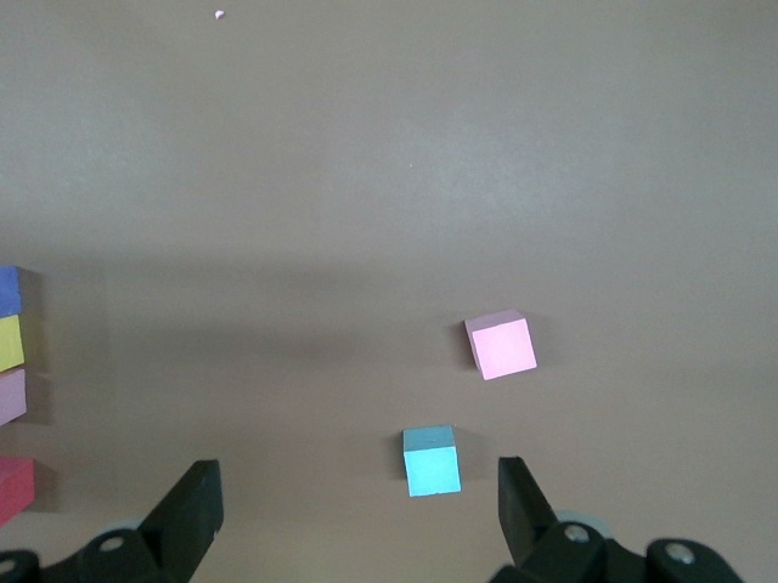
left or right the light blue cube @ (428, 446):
Right.
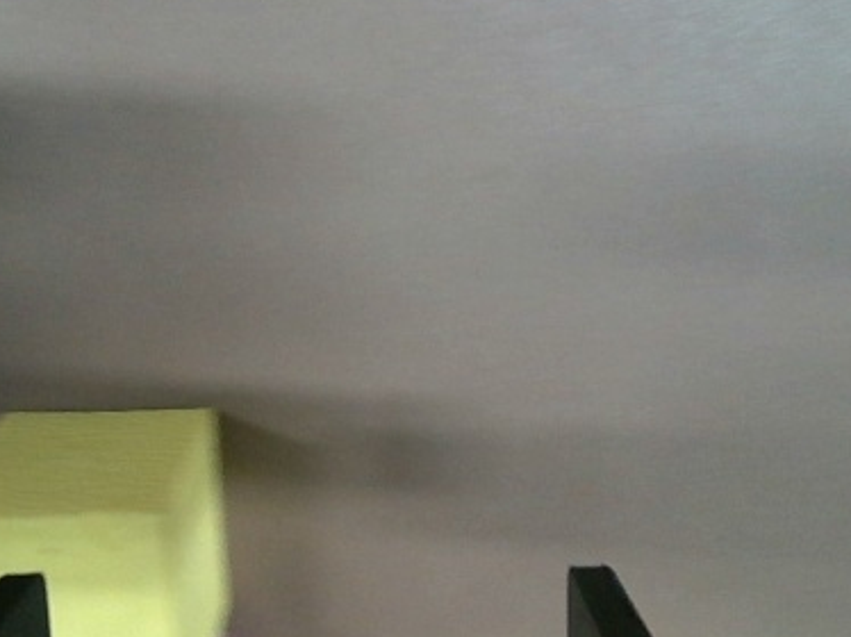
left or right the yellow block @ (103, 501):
Left.
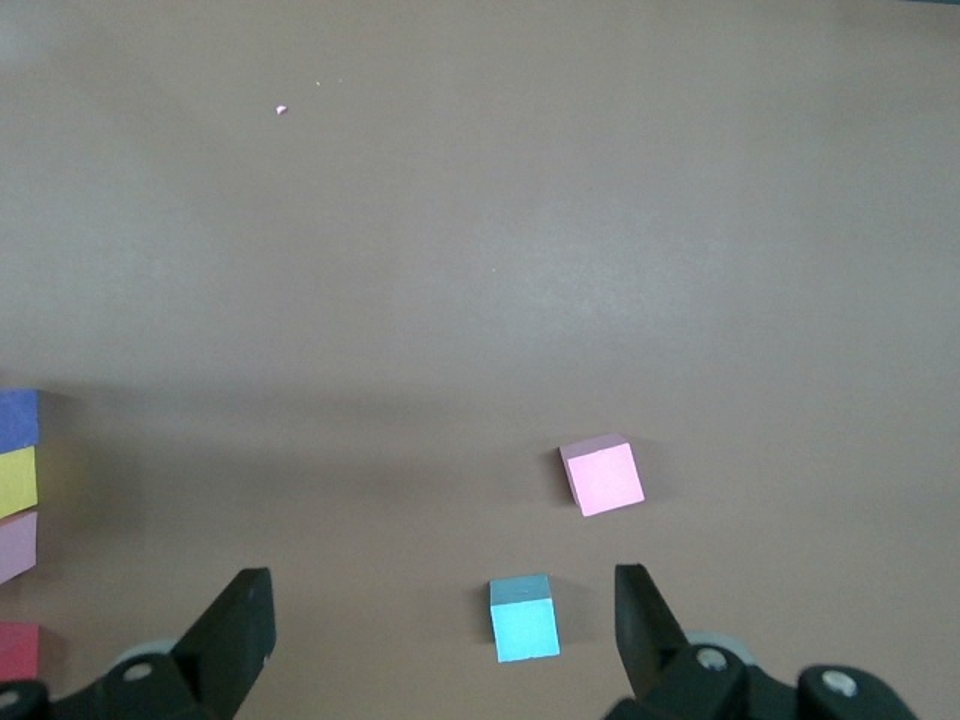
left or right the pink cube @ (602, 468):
Right.
